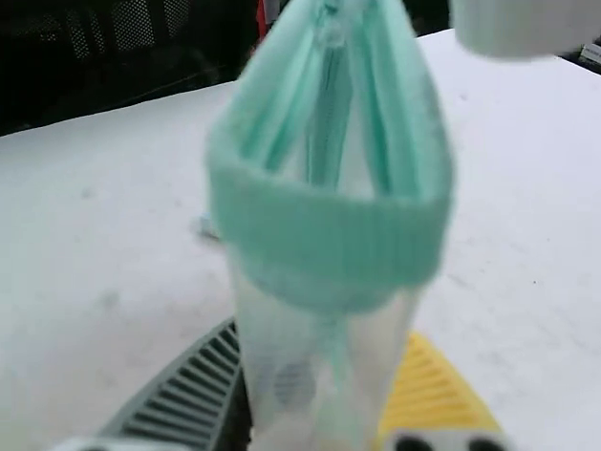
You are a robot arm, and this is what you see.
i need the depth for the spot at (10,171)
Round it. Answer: I'd estimate 37 centimeters.
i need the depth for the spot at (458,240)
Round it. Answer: I'd estimate 34 centimeters.
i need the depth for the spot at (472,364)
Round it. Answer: I'd estimate 26 centimeters.
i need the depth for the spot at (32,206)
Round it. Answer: I'd estimate 34 centimeters.
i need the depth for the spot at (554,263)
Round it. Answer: I'd estimate 33 centimeters.
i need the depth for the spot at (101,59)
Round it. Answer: I'd estimate 54 centimeters.
